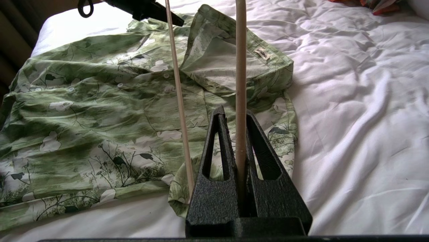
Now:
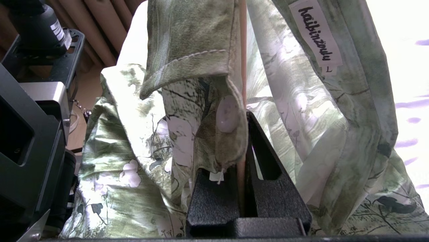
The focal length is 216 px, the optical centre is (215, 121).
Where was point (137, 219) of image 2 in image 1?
[60, 173]
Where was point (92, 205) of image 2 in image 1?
[11, 175]
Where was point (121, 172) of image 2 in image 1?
[41, 144]
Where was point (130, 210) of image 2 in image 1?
[52, 169]
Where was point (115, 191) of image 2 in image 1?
[36, 159]
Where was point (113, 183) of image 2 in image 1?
[33, 154]
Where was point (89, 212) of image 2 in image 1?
[9, 180]
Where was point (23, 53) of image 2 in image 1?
out of view
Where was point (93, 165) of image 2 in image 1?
[9, 147]
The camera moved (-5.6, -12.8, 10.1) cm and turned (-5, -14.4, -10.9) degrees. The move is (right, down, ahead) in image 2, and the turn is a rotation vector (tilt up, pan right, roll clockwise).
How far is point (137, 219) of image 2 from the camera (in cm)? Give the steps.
In image 1: (60, 173)
Lens distortion: small
Corrected for the turn = (60, 173) rotated by (5, 14.4, 10.9) degrees = (128, 127)
Disparity in y = 127 − 219 = -92 px
Pixels from centre = 127 − 121 = 6 px
Depth = (focal length × move down − pixels from centre × move ahead) ÷ disparity = (216 × (-12.8) − 6 × 10.1) ÷ (-92) = (-2764.8 − 60.6) ÷ (-92) = -2825.4 ÷ (-92) = 30.7 cm
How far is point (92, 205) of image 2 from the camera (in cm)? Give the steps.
In image 1: (11, 175)
Lens distortion: small
Corrected for the turn = (11, 175) rotated by (5, 14.4, 10.9) degrees = (93, 120)
Disparity in y = 120 − 205 = -85 px
Pixels from centre = 120 − 121 = -1 px
Depth = (focal length × move down − pixels from centre × move ahead) ÷ disparity = (216 × (-12.8) − (-1) × 10.1) ÷ (-85) = (-2764.8 − (-10.1)) ÷ (-85) = -2754.7 ÷ (-85) = 32.4 cm
